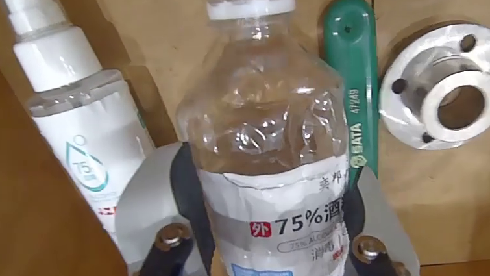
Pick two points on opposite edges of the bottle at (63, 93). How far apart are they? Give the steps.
True span ≈ 3.3 cm
Opposite edges: (31, 115), (102, 69)
Span in the image = sqrt((102 - 31)^2 + (115 - 69)^2) = 85 px
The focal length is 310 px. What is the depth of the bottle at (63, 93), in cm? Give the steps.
Distance from the camera = focal length * true span / span in the image = 310 * 3.3 / 85 = 12.0 cm
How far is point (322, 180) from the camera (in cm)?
9.6
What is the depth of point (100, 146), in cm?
12.5
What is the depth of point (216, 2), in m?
0.087
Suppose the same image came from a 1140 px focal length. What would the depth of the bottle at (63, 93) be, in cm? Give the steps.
Distance from the camera = focal length * true span / span in the image = 1140 * 3.3 / 85 = 44.3 cm
